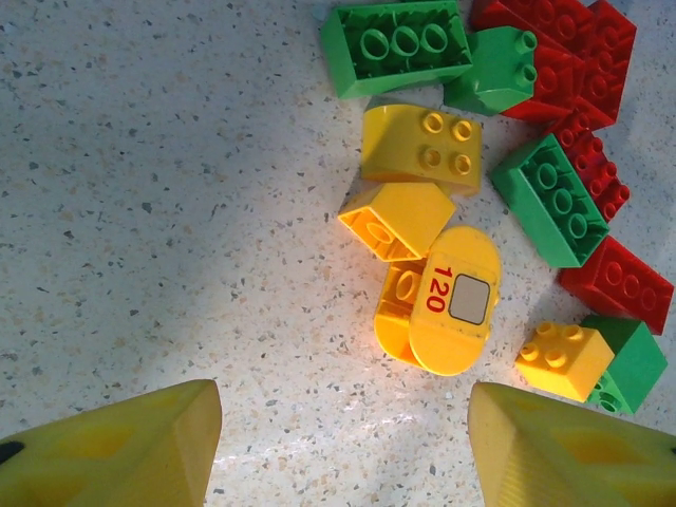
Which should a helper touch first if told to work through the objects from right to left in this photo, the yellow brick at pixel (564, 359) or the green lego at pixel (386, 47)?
the yellow brick
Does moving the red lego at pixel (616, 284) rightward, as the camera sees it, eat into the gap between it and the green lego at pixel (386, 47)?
no
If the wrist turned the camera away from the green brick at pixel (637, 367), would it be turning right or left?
left
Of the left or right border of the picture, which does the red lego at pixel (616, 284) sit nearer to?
right
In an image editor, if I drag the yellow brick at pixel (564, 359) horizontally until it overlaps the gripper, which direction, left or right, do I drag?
left
